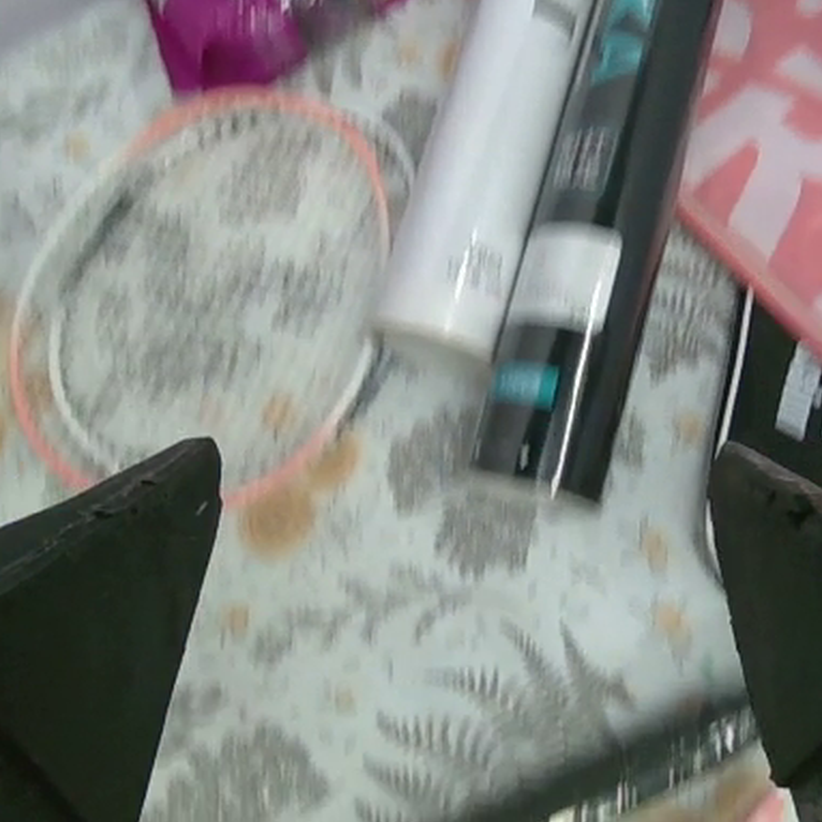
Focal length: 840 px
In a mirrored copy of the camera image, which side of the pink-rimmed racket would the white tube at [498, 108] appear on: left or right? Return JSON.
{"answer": "left"}

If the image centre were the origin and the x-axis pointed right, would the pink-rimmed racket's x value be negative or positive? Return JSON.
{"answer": "negative"}

